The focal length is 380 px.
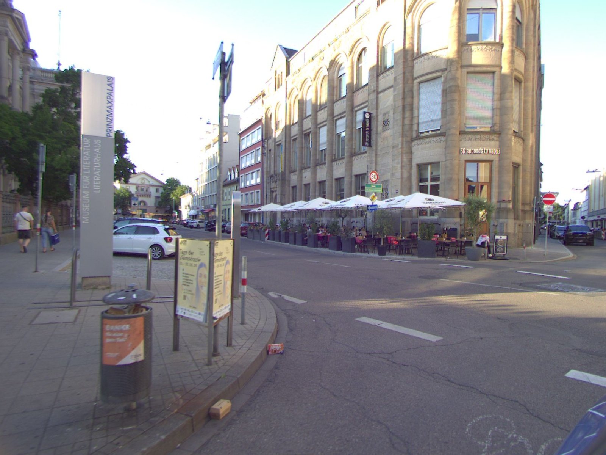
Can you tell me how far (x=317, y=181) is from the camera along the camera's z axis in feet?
128

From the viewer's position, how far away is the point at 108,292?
23.7ft

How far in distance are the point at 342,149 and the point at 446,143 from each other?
1742 cm

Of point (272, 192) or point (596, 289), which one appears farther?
point (272, 192)

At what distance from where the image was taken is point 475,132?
23827 mm

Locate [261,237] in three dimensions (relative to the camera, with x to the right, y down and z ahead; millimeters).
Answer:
(-3473, 768, 31503)

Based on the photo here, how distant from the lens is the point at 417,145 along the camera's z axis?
2589cm

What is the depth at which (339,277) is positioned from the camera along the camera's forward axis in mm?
10470

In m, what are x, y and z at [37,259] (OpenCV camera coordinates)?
(-8.25, 0.97, 11.62)

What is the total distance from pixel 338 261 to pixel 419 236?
265 inches

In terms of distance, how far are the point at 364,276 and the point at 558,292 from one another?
4.42 metres

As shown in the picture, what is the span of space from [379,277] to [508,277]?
10.8 ft

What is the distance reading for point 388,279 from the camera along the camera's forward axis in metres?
9.90

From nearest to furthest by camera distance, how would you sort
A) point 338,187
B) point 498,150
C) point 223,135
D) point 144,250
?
point 223,135 < point 144,250 < point 498,150 < point 338,187

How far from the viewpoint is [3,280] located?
25.6 ft

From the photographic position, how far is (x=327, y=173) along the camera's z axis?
119 feet

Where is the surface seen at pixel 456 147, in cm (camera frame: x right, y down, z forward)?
(969, -485, 2379)

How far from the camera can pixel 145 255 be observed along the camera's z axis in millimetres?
16395

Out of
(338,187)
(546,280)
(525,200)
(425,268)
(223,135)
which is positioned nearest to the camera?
(223,135)

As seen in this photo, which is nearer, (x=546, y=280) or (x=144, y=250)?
(x=546, y=280)

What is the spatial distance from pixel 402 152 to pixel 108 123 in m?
21.9

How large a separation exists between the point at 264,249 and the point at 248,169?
40.0 meters
